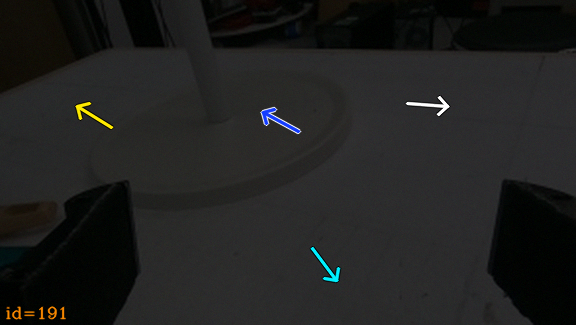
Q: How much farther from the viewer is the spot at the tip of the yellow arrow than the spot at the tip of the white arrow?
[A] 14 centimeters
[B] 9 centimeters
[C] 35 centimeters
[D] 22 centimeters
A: A
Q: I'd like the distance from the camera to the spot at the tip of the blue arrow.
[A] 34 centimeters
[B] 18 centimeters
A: A
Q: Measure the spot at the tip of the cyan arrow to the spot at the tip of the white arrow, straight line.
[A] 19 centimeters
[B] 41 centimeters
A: A
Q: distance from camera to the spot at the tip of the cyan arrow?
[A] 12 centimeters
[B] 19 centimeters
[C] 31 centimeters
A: B
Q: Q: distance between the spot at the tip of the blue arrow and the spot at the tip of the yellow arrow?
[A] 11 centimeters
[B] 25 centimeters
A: B
